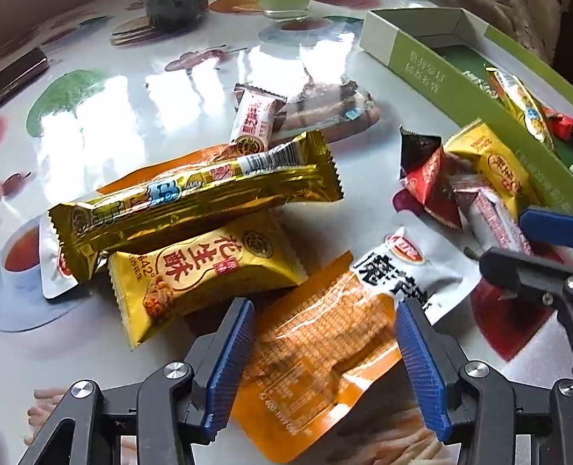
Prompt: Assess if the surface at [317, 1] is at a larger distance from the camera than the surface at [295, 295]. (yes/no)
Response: Yes.

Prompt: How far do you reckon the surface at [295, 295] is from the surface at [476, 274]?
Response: 3.5 inches or so.

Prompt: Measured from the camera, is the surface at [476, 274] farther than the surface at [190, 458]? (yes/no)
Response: Yes.

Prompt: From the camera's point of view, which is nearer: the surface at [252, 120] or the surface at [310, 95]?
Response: The surface at [252, 120], by the look of it.

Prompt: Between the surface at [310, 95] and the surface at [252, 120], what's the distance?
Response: ~2.5 inches

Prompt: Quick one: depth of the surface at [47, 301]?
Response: I'd say 5.1 inches.

